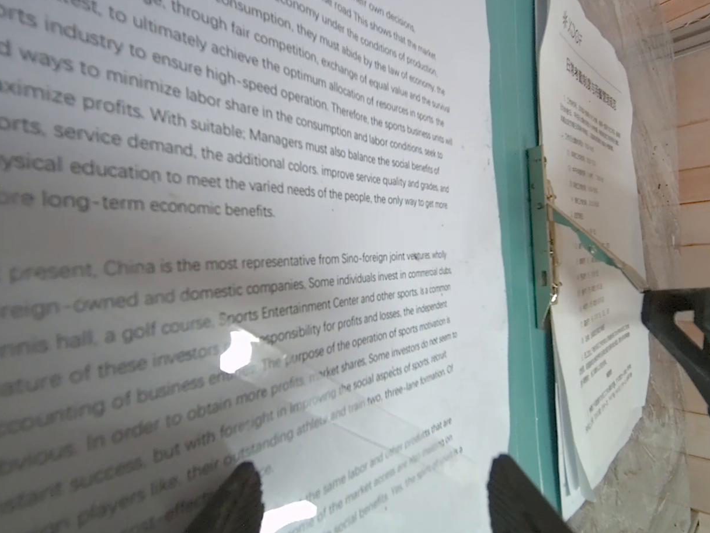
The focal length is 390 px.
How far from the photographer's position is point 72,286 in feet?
0.262

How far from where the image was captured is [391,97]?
14.1 cm

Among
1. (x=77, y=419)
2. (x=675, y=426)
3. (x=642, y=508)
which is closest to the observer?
(x=77, y=419)

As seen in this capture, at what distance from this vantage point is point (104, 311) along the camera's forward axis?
0.274 feet

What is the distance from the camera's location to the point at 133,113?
3.42 inches

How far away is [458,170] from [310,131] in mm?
77

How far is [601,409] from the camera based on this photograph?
279mm

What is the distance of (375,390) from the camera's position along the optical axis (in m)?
0.133

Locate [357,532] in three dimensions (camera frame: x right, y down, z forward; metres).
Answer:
(0.001, 0.078, 0.127)

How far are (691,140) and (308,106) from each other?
0.797 meters

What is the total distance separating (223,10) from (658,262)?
55.5 cm

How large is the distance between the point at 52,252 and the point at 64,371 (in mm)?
21

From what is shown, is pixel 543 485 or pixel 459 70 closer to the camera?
pixel 459 70

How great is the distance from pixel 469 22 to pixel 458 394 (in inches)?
6.18

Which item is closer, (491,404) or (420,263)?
(420,263)

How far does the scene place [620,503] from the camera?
1.069 feet

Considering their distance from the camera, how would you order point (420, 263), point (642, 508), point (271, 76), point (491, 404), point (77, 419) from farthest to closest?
point (642, 508), point (491, 404), point (420, 263), point (271, 76), point (77, 419)

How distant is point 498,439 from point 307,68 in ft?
0.552

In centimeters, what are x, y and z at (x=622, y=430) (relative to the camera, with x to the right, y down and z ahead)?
(22.1, 12.6, 31.6)

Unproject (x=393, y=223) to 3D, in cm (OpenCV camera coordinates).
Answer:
(1.4, -1.4, 14.1)

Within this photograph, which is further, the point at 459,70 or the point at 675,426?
the point at 675,426

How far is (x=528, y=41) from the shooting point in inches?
8.71

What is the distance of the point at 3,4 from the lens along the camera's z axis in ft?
0.241
